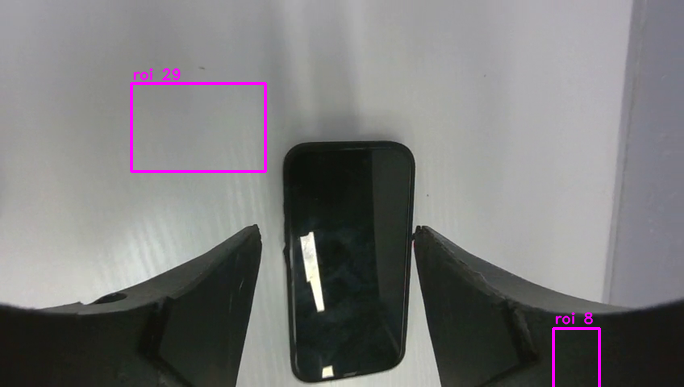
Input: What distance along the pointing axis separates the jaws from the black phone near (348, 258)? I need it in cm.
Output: 2.2 cm
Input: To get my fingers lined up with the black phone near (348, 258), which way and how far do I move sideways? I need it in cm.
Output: right by 0.7 cm
